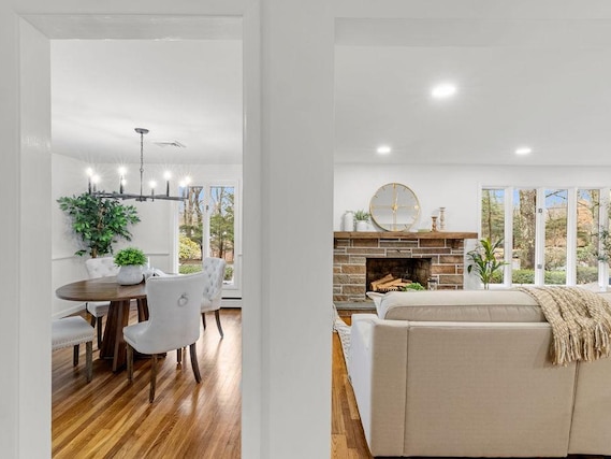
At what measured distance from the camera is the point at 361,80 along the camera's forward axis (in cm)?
226

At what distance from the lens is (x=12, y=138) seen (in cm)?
95

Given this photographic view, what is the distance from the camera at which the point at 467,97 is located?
8.32 ft

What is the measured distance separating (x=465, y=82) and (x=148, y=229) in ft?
16.2

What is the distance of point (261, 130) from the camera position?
2.99ft

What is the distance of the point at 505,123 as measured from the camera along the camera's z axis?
3.16m

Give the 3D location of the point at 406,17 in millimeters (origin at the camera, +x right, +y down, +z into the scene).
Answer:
(276, -577, 897)

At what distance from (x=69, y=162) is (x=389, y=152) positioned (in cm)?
460

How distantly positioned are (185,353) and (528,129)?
13.4ft

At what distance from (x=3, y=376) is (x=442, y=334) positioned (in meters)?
1.70

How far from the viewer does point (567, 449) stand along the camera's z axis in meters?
1.71

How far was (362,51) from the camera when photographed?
1.86 metres

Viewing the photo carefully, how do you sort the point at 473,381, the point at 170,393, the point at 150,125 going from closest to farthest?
1. the point at 473,381
2. the point at 170,393
3. the point at 150,125

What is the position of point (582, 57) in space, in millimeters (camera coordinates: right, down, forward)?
(1623, -1006, 1907)

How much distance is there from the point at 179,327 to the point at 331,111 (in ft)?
7.23

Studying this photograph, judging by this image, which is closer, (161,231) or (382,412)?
(382,412)

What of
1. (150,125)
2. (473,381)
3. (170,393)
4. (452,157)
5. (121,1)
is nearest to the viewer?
(121,1)

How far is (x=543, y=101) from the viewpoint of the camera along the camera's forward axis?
2.58 metres

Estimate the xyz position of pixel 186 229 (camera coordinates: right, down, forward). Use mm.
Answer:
(-1961, 1, 5495)

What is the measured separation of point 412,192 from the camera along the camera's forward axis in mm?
5417

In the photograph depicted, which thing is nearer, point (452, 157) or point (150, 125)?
point (150, 125)

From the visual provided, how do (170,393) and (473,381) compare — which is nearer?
(473,381)

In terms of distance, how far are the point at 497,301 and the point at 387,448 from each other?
975 mm
